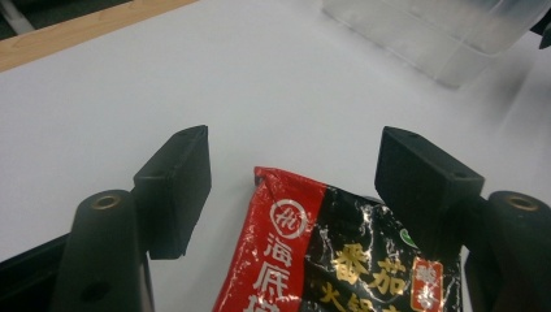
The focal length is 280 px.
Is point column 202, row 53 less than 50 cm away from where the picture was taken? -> yes
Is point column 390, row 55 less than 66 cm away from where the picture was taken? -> yes
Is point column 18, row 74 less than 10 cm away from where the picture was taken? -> no
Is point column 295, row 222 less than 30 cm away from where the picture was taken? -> yes
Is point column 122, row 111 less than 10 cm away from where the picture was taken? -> no
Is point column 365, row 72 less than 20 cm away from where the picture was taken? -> no
